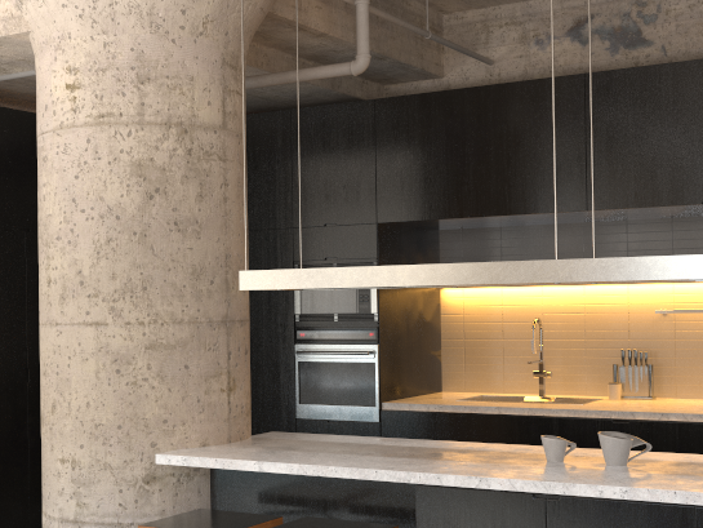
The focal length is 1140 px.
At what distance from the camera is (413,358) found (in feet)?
27.0

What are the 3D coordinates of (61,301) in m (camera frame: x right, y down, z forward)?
(-1.41, 0.18, 5.49)

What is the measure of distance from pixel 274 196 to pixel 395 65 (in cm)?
127

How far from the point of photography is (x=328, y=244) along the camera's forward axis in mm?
7993

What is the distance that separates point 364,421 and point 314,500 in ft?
8.63

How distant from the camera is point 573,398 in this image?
26.0 ft

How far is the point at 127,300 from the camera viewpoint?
537 cm

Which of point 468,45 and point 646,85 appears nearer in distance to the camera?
point 646,85

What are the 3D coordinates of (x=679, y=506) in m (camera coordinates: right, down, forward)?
(1.16, 0.86, 4.09)

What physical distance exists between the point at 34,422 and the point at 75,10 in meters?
3.54

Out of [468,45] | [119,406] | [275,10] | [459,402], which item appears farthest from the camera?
[468,45]

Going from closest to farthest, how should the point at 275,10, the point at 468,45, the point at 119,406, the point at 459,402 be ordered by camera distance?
the point at 119,406
the point at 275,10
the point at 459,402
the point at 468,45

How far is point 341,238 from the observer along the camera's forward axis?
7.94 meters

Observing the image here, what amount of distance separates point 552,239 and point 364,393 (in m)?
1.77

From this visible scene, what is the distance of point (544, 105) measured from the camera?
726 centimetres

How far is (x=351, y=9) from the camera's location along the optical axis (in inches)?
294

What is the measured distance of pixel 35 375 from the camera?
7.95 m

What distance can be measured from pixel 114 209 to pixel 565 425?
327 cm

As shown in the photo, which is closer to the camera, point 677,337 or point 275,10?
point 275,10

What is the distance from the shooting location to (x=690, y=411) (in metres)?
6.96

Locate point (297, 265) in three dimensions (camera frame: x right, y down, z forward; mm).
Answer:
(-387, 10, 8124)

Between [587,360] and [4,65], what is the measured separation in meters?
4.39

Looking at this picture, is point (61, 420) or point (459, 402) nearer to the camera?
point (61, 420)
